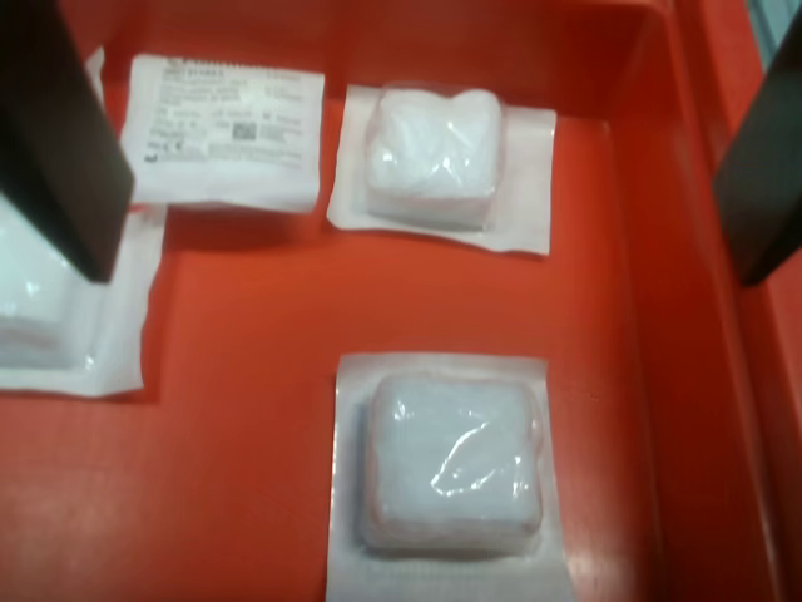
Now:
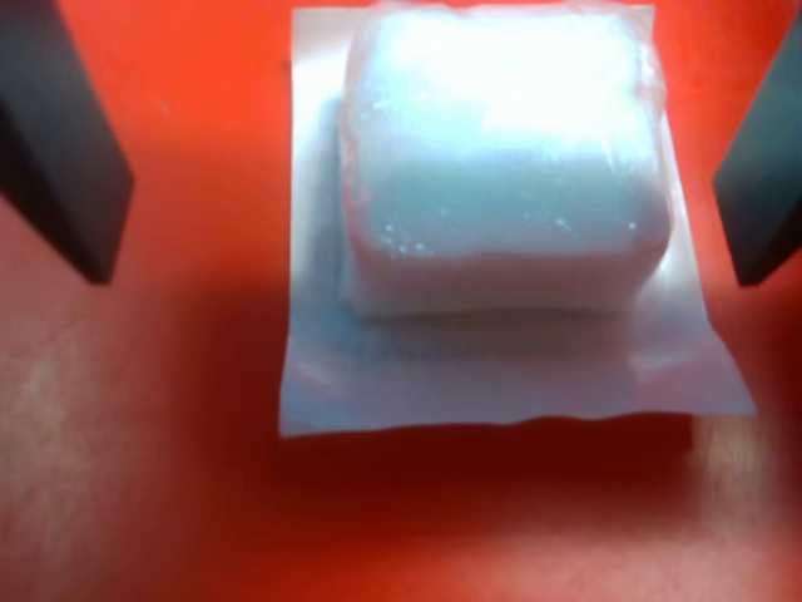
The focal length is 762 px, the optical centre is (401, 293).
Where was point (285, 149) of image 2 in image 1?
[328, 434]
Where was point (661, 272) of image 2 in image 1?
[538, 533]
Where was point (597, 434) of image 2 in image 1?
out of view
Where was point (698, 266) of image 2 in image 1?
[562, 523]
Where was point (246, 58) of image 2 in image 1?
[307, 371]
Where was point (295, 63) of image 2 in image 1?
[336, 378]
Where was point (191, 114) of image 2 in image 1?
[274, 408]
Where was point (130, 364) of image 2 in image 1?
[237, 571]
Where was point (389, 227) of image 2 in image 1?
[392, 513]
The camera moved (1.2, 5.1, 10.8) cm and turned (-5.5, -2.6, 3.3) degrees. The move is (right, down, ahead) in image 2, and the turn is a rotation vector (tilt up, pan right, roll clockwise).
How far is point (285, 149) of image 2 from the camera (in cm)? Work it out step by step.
Same point in image 1: (328, 434)
Lens distortion: small
Without the rotation = (328, 434) rotated by (5.5, 2.6, -3.3) degrees = (370, 362)
Parallax in y = 362 - 149 = 213 px
Pixels from centre = 362 - 293 = 69 px
Depth = (focal length · move down - pixels from centre · move ahead) / parallax = (762 · 5.1 - 69 · 10.8) / 213 = (3886.2 - 745.2) / 213 = 3141 / 213 = 14.7 cm
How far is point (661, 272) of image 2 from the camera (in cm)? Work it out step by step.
Same point in image 1: (538, 533)
Lens distortion: small
Without the rotation = (538, 533) rotated by (5.5, 2.6, -3.3) degrees = (582, 448)
Parallax in y = 448 - 272 = 176 px
Pixels from centre = 448 - 293 = 155 px
Depth = (focal length · move down - pixels from centre · move ahead) / parallax = (762 · 5.1 - 155 · 10.8) / 176 = (3886.2 - 1674) / 176 = 2212.2 / 176 = 12.6 cm
